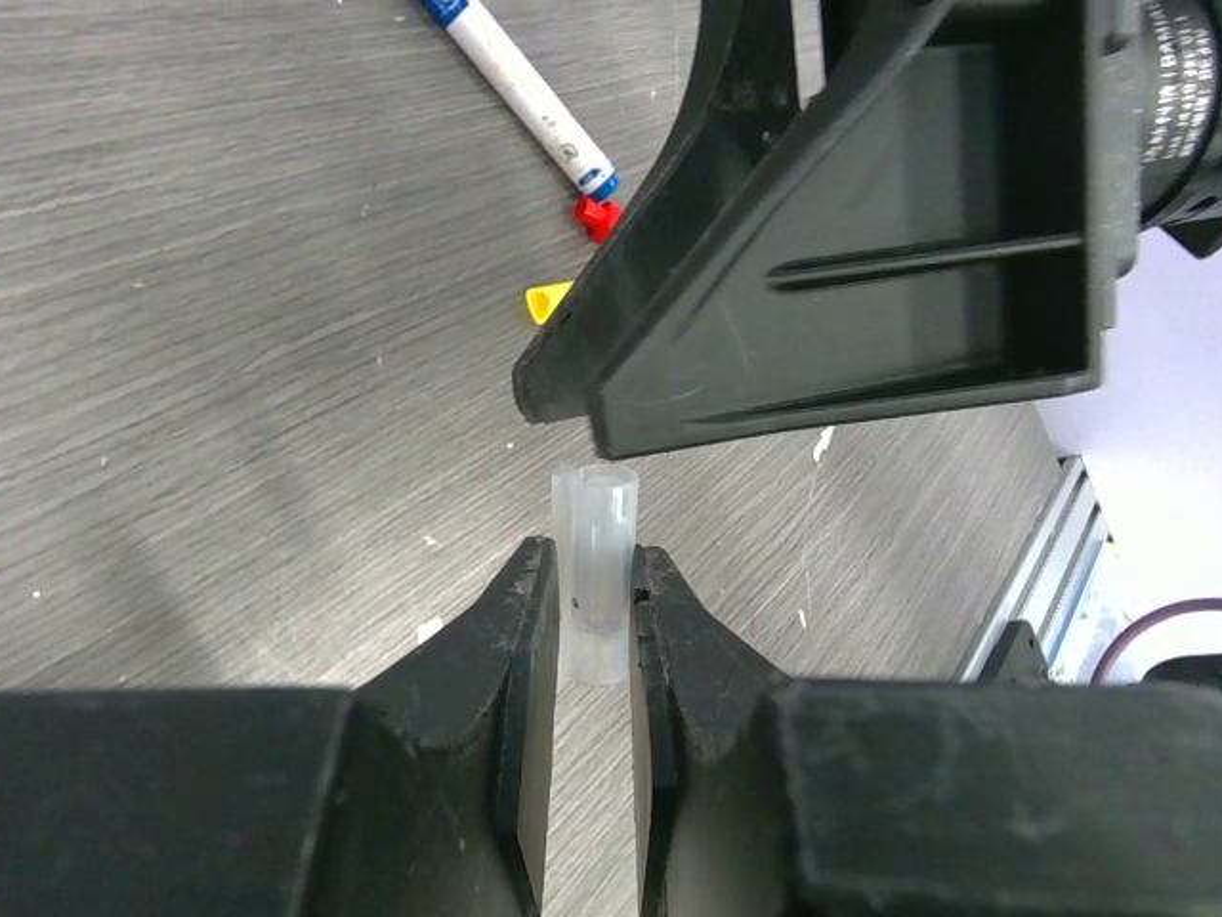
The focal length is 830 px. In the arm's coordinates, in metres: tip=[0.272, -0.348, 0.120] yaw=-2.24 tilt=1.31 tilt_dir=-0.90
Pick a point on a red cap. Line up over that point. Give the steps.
Red cap: at (589, 211)
Going straight down, the gripper lands at: (342, 628)
Gap right in the image: about 0.071 m
Gap up in the image: about 0.160 m
Image right, in the arm's axes = (cos(yaw), sin(yaw)) = (cos(-2.24), sin(-2.24)) = (-0.620, -0.784)
Image up, in the arm's axes = (-sin(yaw), cos(yaw)) = (0.784, -0.620)
Move = gap right * image right + gap up * image up = 0.071 * (-0.620, -0.784) + 0.160 * (0.784, -0.620) = (0.081, -0.155) m
Target = tip + move = (0.272, -0.348) + (0.081, -0.155) = (0.353, -0.503) m
Distance to move = sqrt(0.081^2 + (-0.155)^2) = 0.175 m
Lined up already (within 0.02 m)? 0.175 >= 0.02, so no
